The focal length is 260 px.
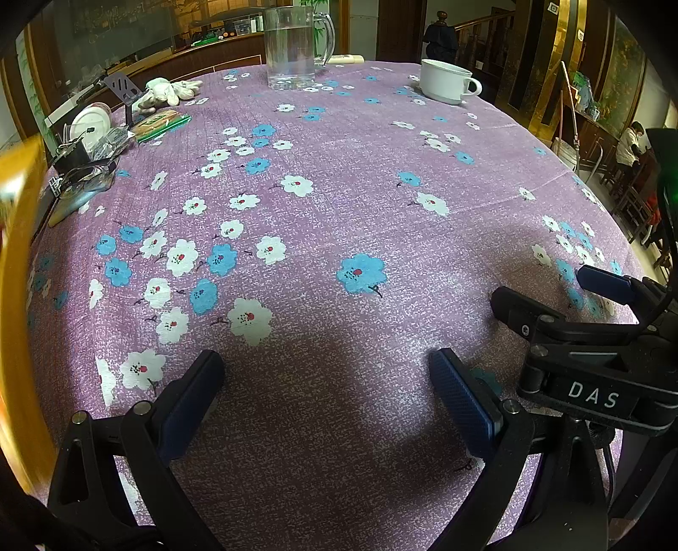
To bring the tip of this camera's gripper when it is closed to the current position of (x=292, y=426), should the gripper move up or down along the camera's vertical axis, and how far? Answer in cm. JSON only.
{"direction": "down", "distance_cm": 2.8}

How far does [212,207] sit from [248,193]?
29 millimetres

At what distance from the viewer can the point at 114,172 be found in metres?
0.201

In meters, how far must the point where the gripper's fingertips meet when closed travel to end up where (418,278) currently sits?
0.062

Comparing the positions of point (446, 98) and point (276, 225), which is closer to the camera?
point (276, 225)

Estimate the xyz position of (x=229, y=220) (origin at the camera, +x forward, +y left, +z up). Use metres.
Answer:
(0.163, 0.064, 0.038)

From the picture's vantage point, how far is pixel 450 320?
124 millimetres

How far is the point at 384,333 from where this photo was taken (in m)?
0.122

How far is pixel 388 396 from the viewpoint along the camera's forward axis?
105mm

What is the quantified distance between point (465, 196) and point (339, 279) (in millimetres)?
132

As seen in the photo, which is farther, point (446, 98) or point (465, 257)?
point (446, 98)

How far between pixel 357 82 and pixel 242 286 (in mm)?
410

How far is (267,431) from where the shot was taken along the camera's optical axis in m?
0.095

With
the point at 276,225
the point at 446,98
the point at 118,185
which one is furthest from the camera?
the point at 446,98

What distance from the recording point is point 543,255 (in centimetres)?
14.9

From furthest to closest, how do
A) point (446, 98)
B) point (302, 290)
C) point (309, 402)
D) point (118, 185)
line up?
point (446, 98)
point (118, 185)
point (302, 290)
point (309, 402)

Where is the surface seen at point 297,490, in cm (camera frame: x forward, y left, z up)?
(8.0, 1.2, -8.7)

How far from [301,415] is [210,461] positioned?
47 millimetres

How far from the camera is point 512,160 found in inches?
8.86

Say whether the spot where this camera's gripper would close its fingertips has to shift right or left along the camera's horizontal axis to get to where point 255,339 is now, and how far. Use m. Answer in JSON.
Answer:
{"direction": "left", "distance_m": 0.034}

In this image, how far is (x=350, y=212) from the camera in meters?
0.167

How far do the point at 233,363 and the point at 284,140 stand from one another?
0.206 meters

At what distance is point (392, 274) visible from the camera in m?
0.141

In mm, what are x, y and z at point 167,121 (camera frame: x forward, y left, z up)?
(269, 225, 222)

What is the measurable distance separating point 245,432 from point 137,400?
5.1 cm

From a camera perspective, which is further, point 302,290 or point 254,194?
point 254,194

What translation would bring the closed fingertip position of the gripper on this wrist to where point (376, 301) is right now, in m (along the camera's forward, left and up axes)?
(0.001, -0.026, 0.023)
